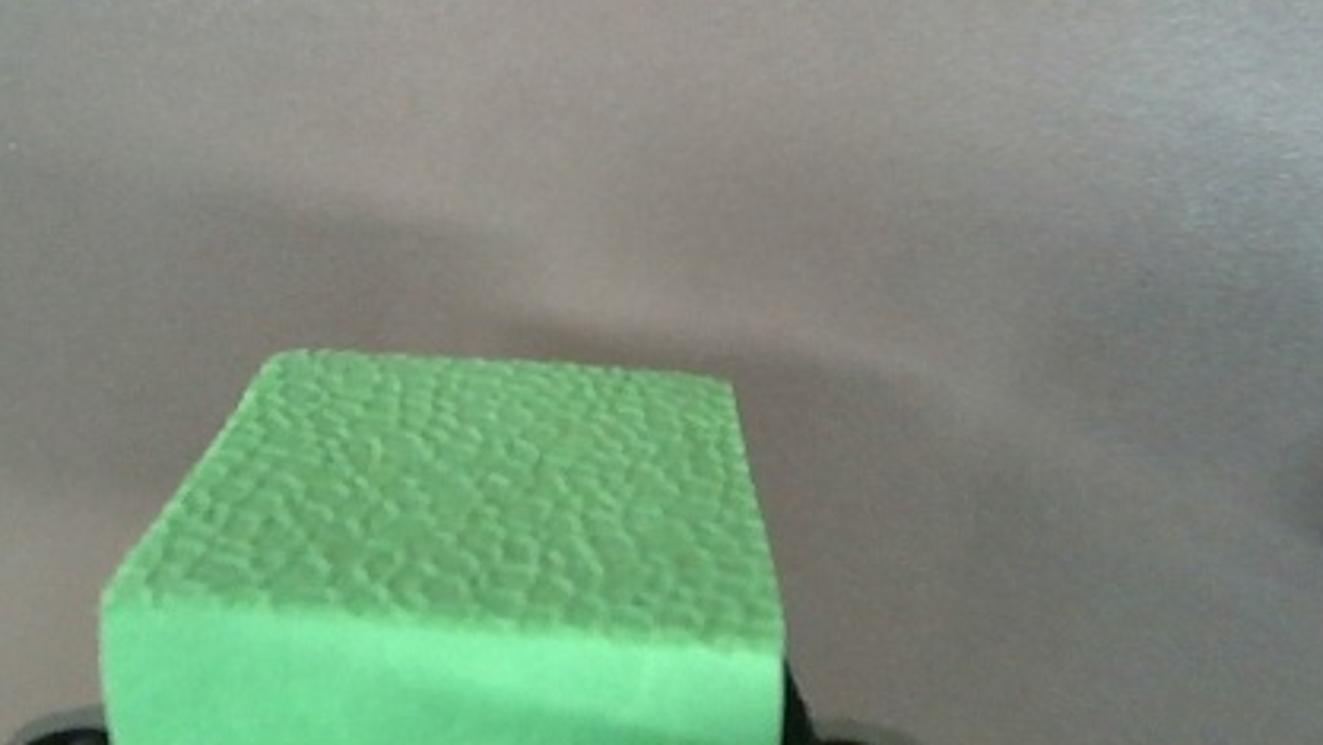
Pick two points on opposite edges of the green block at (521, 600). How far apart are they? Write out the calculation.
Actual span ≈ 5.8 cm
Edges: (142, 541), (781, 642)
Span in the image = √((781 - 142)² + (642 - 541)²) = 647 px
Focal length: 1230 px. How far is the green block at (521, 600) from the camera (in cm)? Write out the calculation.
Depth = focal length × actual span / span in the image = 1230 × 5.8 / 647 = 11.0 cm
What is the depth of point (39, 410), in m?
0.236
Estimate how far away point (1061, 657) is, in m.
0.230
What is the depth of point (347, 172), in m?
0.222
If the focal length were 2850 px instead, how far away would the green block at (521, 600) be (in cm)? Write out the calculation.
Depth = focal length × actual span / span in the image = 2850 × 5.8 / 647 = 25.5 cm
